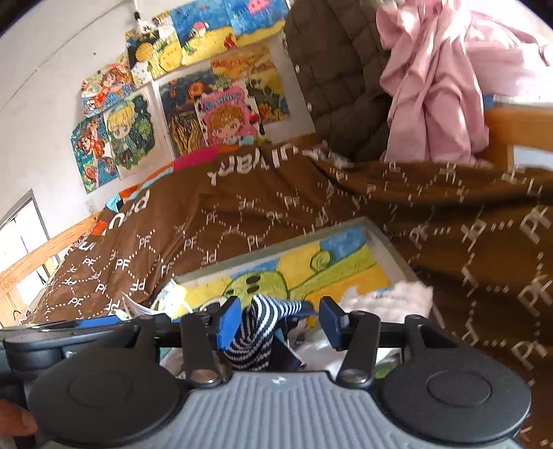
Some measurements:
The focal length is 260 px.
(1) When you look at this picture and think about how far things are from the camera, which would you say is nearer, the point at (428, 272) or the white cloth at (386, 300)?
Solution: The white cloth at (386, 300).
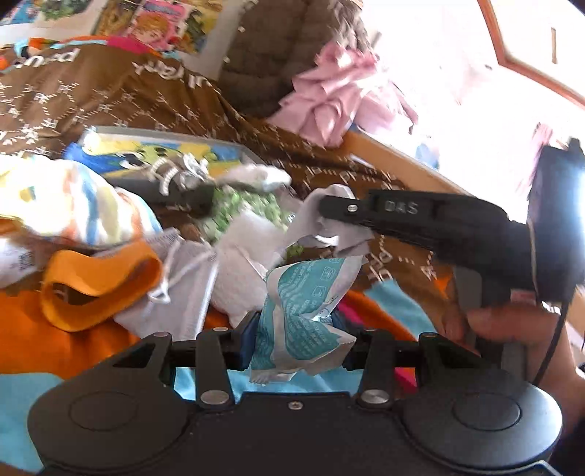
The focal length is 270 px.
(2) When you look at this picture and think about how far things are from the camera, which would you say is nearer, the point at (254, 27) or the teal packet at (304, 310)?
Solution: The teal packet at (304, 310).
